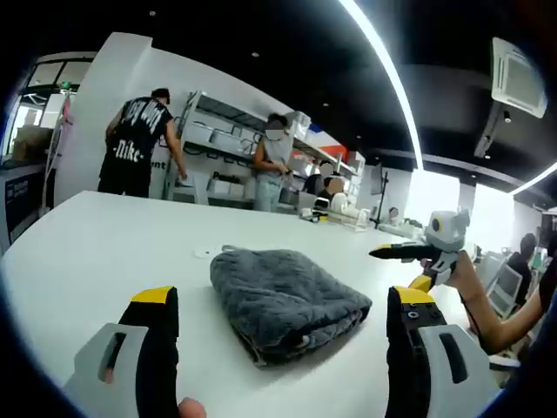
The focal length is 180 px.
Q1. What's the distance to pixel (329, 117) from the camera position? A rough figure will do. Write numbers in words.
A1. three hundred fifty-six centimetres

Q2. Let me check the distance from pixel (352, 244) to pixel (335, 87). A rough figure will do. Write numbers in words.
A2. two hundred seventy-two centimetres

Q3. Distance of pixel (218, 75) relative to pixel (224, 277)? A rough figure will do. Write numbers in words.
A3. three hundred six centimetres

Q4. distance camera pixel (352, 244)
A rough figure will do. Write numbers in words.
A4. eighty-three centimetres

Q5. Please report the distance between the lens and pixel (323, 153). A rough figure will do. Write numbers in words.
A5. three hundred forty-seven centimetres

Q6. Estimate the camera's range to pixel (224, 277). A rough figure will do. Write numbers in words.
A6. twenty-one centimetres

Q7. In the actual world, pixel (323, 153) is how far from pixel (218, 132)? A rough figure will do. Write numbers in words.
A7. two hundred seven centimetres

